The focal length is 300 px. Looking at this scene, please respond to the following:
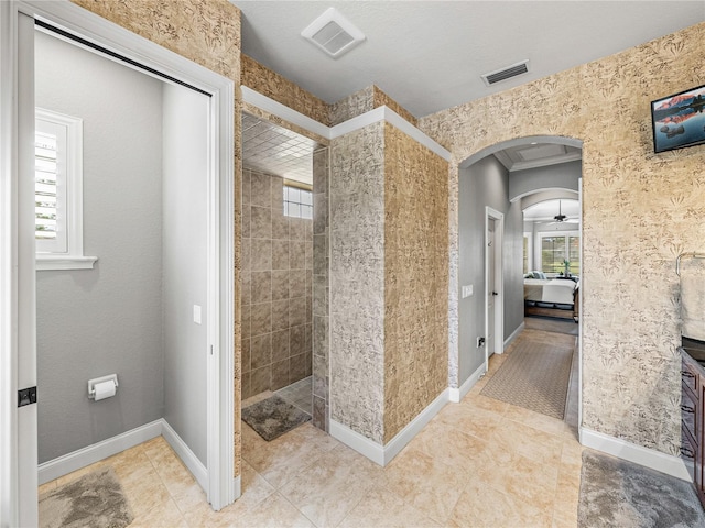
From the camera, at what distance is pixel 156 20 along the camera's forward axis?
4.67 feet

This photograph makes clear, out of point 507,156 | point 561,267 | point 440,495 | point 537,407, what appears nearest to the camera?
point 440,495

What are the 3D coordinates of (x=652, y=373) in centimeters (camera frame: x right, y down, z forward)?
(211, 77, 209)

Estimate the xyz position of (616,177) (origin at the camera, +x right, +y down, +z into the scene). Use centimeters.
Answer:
(194, -64, 220)

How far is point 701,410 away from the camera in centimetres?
164

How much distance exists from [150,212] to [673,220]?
3773 mm

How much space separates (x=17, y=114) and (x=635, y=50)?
3.53 meters

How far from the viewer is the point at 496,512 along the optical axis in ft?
5.67

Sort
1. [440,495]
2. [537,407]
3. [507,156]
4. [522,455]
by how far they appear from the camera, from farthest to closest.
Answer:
[507,156] > [537,407] > [522,455] > [440,495]

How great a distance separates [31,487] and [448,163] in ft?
11.3

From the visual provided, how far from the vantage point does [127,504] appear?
5.74 ft

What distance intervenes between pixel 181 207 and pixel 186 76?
89cm

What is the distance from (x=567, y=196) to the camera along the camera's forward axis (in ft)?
17.5

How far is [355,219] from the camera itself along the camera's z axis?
2.26m

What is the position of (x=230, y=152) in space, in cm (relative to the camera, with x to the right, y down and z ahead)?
(-69, -64, 170)

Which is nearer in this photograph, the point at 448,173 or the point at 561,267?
the point at 448,173

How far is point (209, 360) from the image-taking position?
1712 mm

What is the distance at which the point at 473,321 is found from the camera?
3383mm

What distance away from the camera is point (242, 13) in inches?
71.1

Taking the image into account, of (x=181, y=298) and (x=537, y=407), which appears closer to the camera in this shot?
(x=181, y=298)

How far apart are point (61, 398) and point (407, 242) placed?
2.64 meters

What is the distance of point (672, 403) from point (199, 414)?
316 centimetres

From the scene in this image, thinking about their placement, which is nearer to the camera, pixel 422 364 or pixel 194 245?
pixel 194 245
